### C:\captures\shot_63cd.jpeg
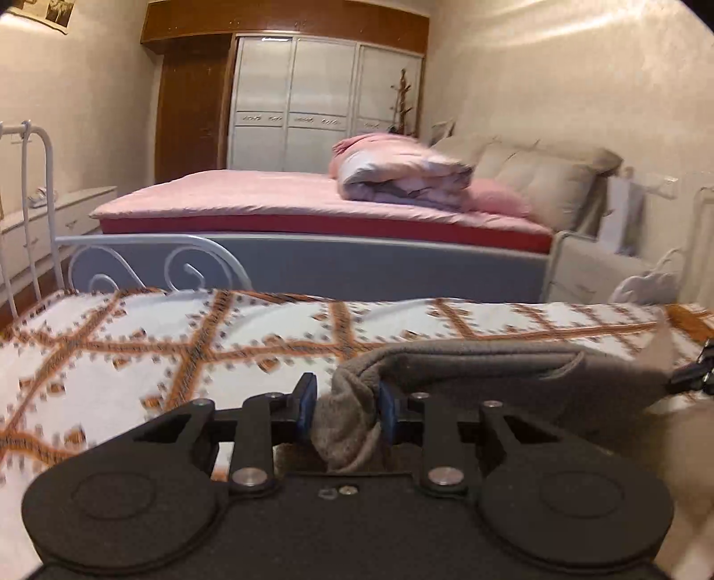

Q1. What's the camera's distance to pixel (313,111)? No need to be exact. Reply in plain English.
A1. Measured from the camera, pixel (313,111) is 3.2 meters away.

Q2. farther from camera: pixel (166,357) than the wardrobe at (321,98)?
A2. no

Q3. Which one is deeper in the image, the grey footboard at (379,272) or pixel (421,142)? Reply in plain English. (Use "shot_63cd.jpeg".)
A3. Between pixel (421,142) and the grey footboard at (379,272), the more distant from the lens is pixel (421,142).

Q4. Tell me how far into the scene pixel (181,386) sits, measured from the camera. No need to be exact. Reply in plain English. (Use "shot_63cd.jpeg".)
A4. By my estimate, pixel (181,386) is 0.3 meters from the camera.

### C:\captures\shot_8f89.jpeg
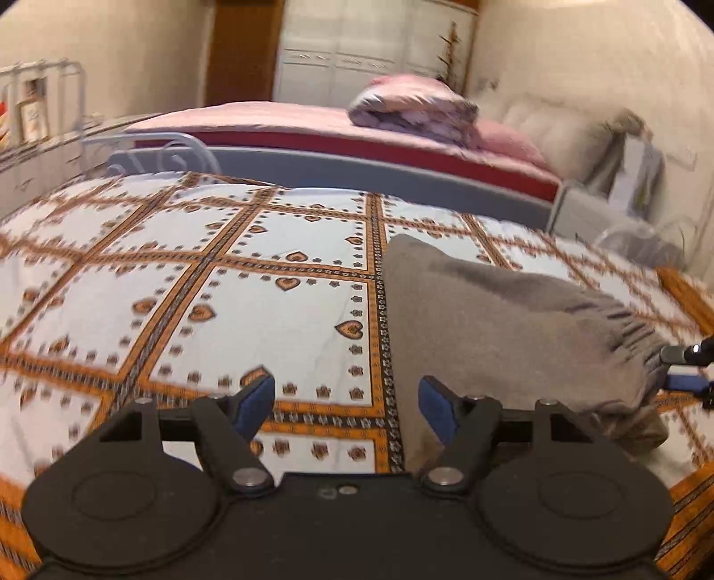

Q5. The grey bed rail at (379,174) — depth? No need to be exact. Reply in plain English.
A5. The z-distance from the camera to the grey bed rail at (379,174) is 1.1 meters.

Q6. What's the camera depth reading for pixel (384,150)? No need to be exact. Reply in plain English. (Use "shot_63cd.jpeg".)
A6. Pixel (384,150) has a depth from the camera of 1.3 meters.

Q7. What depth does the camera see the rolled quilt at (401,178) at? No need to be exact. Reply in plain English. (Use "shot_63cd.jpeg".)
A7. The camera depth at the rolled quilt at (401,178) is 1.2 meters.

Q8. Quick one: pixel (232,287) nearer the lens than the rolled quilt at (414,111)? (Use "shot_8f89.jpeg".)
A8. yes

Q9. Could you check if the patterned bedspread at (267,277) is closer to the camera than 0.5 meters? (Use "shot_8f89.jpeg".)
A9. yes

